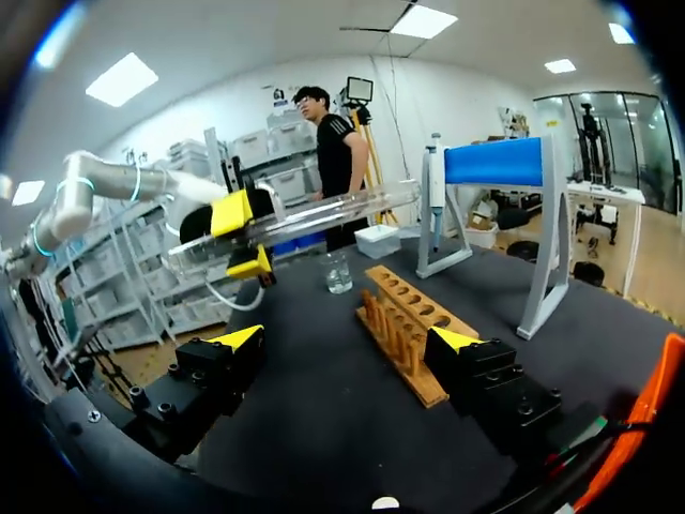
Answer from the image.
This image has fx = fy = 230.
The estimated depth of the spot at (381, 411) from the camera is 21.5cm.
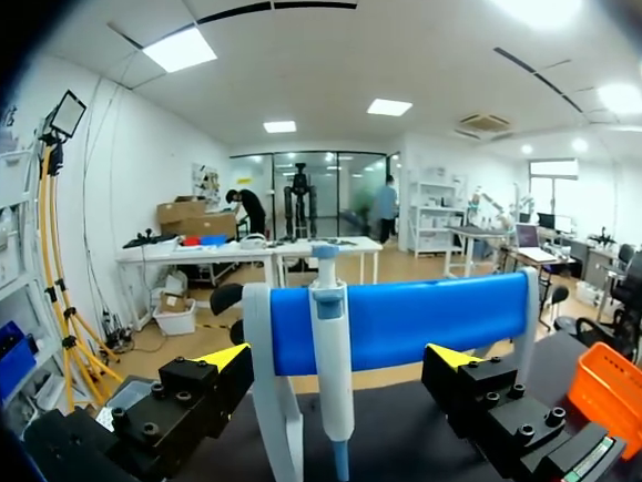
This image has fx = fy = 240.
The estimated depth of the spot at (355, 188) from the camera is 575.5cm.
